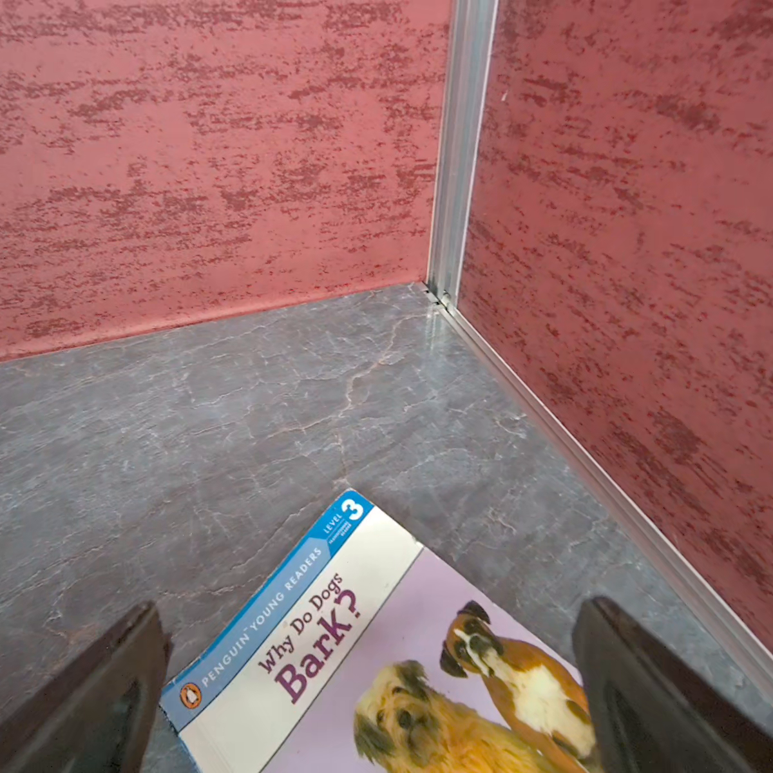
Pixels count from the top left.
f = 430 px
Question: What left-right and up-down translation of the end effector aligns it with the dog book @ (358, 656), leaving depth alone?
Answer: Left by 0.6 cm / down by 14.4 cm

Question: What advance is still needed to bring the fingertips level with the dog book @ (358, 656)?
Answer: Around 8.6 cm

